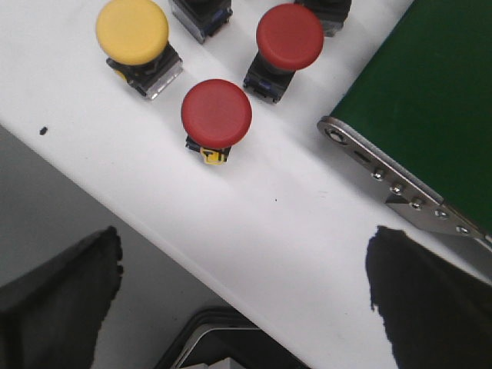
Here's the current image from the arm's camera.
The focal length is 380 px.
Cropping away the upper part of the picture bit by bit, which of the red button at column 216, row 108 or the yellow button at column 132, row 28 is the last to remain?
The red button
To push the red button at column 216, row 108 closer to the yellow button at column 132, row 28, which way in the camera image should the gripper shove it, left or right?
Left
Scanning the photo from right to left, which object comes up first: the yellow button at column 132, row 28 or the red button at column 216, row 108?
The red button
